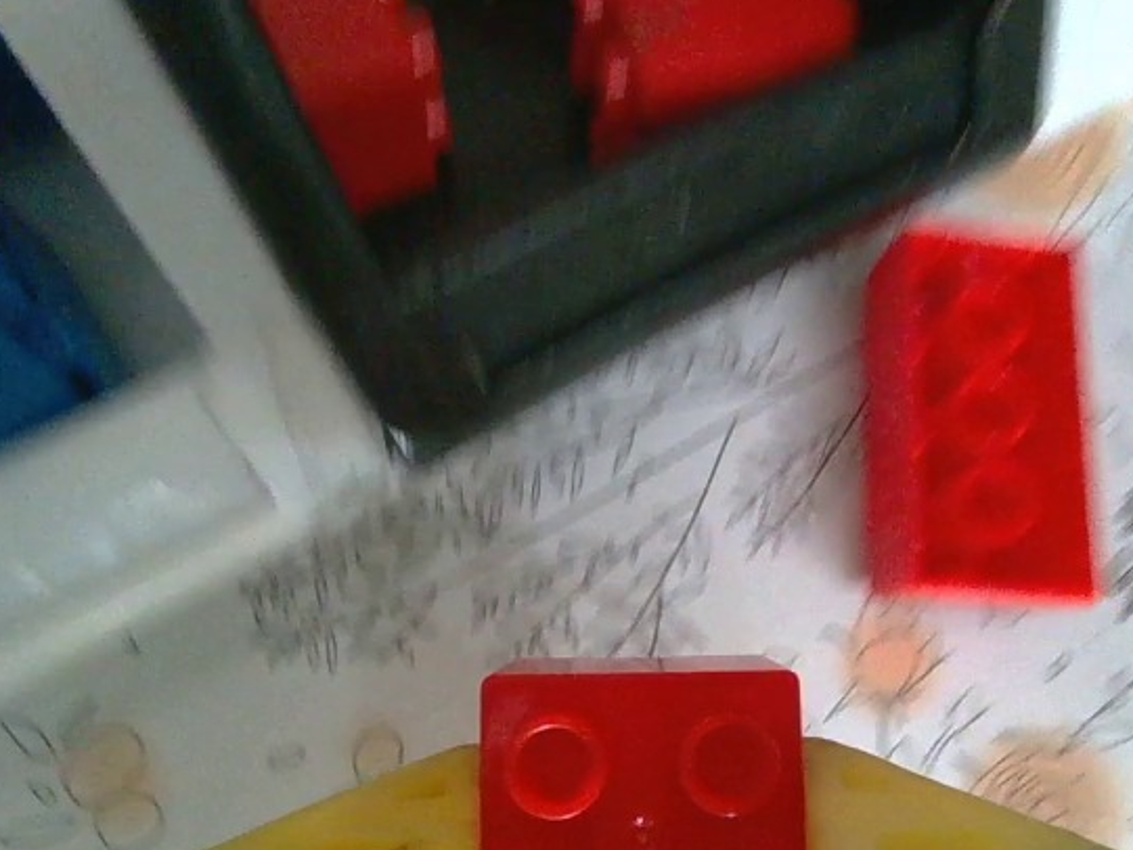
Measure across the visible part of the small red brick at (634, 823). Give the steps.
True size ≈ 2.9 cm
Edge pixels: (480, 823), (805, 823)
Size in pixels = 805 - 480 = 325 px
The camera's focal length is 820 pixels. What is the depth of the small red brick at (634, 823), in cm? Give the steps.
Distance = focal length × true size / size in pixels = 820 × 2.9 / 325 = 7.3 cm
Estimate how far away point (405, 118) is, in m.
0.133
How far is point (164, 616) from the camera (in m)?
0.136
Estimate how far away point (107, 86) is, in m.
0.077
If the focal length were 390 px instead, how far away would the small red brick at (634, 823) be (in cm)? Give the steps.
Distance = focal length × true size / size in pixels = 390 × 2.9 / 325 = 3.5 cm
